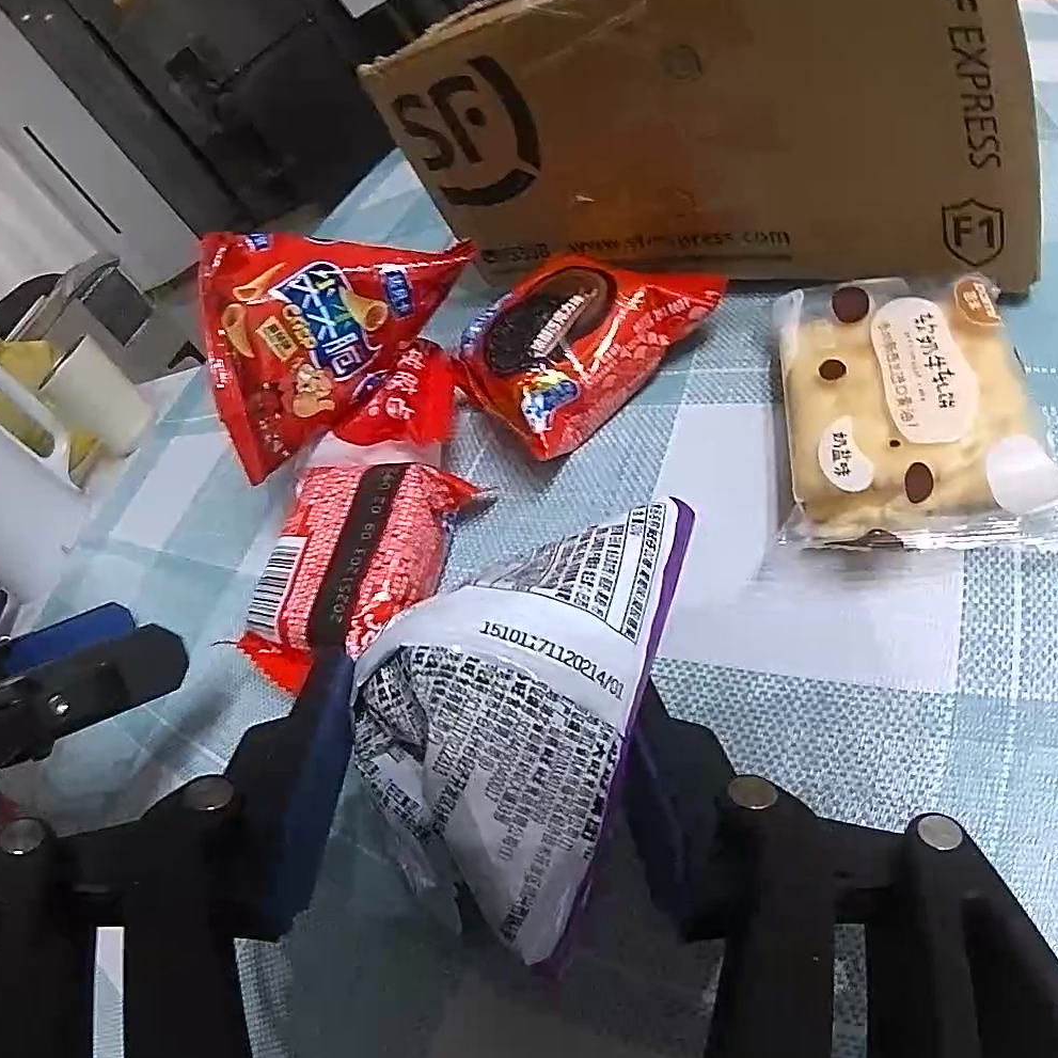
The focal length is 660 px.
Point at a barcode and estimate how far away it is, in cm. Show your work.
Pixel: (288, 548)
Edges: (261, 634), (287, 536)
Size in pixels = √((287 - 261)² + (634 - 536)²) = 101 px
Physical size ≈ 3.1 cm
Depth = focal length × physical size / size in pixels = 660 × 3.1 / 101 = 20.3 cm
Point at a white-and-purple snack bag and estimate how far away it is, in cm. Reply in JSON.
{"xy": [496, 697], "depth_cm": 10.1}
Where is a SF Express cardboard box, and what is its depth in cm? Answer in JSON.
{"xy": [799, 91], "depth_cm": 13.3}
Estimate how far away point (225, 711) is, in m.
0.213
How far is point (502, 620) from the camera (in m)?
0.108
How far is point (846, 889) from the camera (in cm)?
6.3
